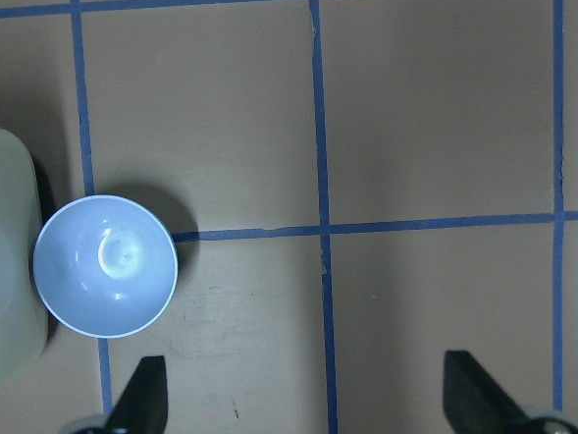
Which side of the fingers is the blue bowl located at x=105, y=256 on, and how far over? A rough figure will do.
Answer: 18 cm left.
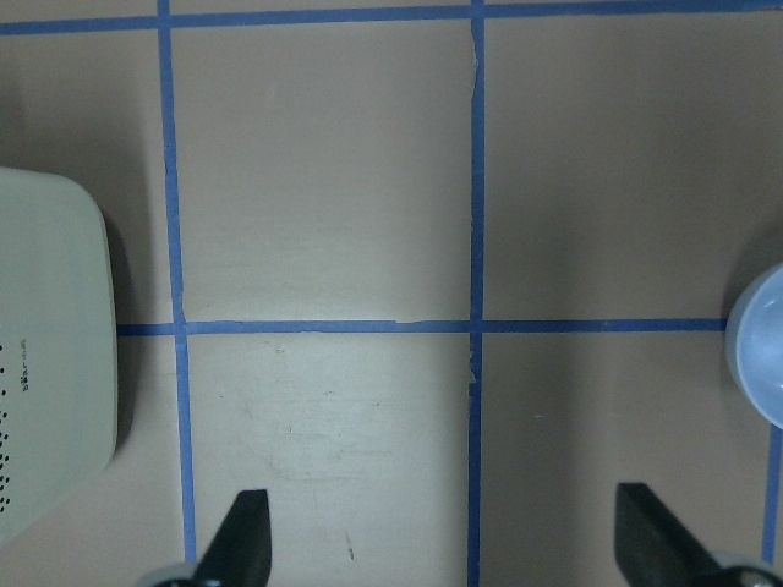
Which side of the fingers is the blue bowl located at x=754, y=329 on, and how far over? A rough figure will do.
Answer: 26 cm right.
